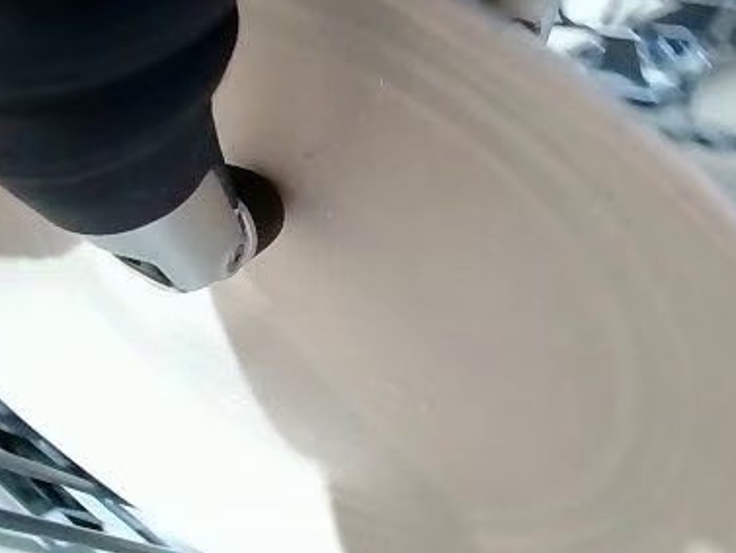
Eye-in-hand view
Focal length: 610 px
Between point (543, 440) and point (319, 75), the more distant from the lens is point (543, 440).
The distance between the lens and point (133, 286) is 0.16 m.
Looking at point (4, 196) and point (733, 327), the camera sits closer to point (733, 327).
